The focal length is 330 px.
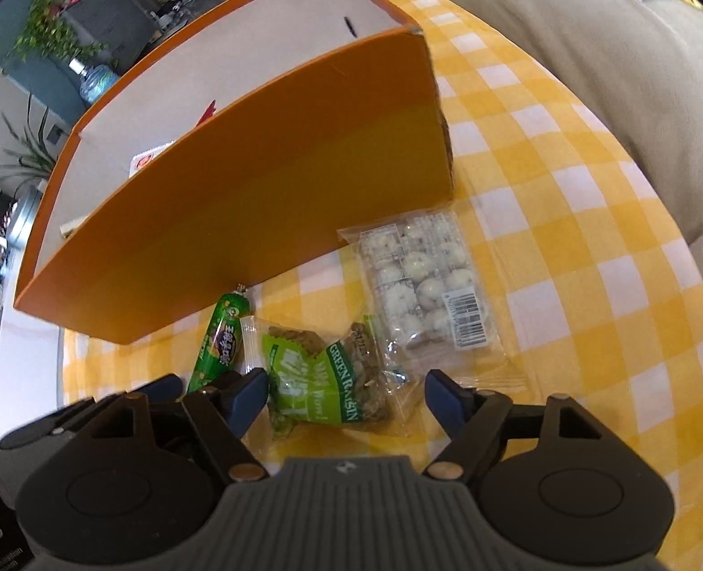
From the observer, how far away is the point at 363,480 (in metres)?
0.053

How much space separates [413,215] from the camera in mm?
177

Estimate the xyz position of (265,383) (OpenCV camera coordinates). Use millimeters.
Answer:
(-35, 39, 129)

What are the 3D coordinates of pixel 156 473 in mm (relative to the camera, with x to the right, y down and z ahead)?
(-37, 35, 49)

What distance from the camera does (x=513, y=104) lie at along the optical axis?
0.198 metres

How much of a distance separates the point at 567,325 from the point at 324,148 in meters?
0.141

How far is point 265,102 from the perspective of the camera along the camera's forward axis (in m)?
0.105

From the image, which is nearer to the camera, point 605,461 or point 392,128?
point 605,461

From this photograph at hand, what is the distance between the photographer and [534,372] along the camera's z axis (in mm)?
141

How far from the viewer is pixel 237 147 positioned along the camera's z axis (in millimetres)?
119

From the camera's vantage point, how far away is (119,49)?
5.518ft

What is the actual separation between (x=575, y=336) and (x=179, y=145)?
0.194 metres

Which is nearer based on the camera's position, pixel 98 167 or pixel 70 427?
pixel 70 427

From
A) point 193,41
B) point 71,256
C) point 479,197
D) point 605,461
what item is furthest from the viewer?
point 193,41

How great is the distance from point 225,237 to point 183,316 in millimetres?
97

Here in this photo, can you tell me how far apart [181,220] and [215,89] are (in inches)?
8.40

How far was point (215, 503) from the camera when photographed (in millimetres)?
46
